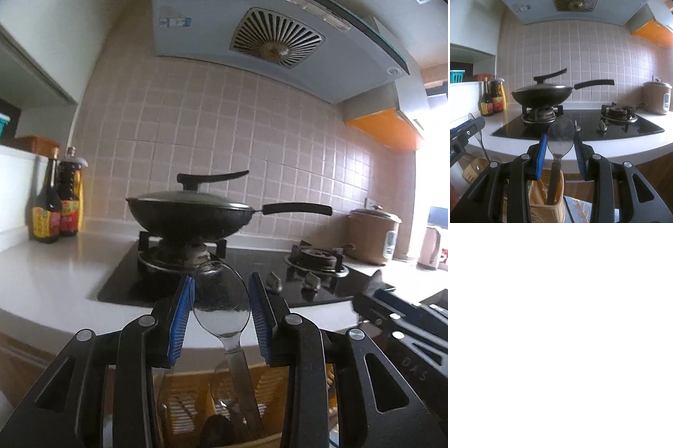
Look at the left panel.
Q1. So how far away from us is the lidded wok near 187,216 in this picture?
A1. 39.1 centimetres

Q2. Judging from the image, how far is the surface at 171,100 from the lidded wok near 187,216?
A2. 57.8 centimetres

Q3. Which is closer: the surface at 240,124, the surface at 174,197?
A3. The surface at 174,197

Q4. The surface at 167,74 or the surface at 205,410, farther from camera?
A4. The surface at 167,74

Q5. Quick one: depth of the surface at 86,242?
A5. 52.7 centimetres

